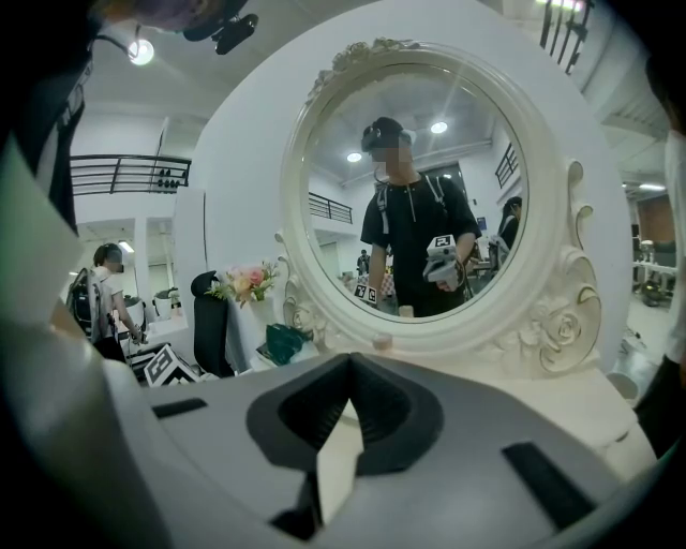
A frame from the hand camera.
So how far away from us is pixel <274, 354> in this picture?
approx. 323 millimeters
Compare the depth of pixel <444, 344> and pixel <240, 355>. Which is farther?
pixel <240, 355>
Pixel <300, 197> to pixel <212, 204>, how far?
approx. 992 millimeters
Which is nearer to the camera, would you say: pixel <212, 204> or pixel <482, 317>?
pixel <482, 317>
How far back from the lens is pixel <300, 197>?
approx. 387 millimeters
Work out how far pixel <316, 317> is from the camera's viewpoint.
approx. 378 millimeters
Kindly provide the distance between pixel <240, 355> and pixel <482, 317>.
approx. 1175 millimeters
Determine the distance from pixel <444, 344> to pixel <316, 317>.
approx. 275 millimeters
